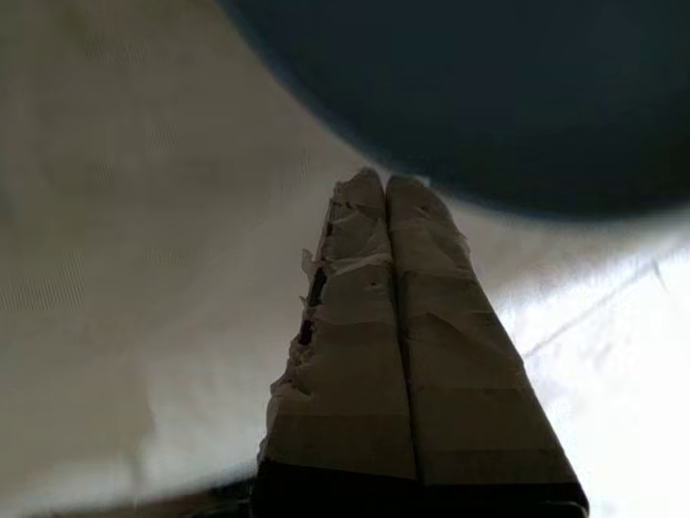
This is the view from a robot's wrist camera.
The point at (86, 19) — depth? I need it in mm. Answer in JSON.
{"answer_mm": 170}
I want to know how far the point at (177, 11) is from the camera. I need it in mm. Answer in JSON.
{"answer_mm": 174}
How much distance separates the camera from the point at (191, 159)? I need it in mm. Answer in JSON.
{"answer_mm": 194}
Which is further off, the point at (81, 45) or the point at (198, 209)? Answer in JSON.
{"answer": "point at (198, 209)"}
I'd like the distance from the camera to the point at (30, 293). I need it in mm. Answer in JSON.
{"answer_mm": 195}
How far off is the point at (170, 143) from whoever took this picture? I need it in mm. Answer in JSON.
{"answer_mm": 190}
